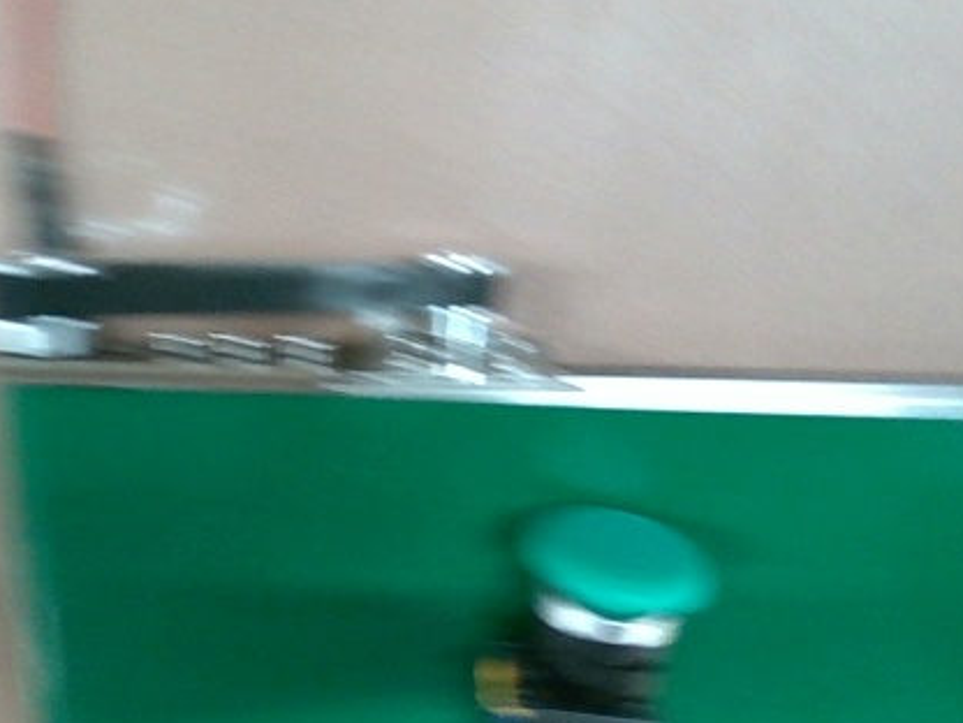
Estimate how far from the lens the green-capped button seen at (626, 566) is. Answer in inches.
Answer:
8.2 inches
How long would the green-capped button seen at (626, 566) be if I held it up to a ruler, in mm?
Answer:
50 millimeters
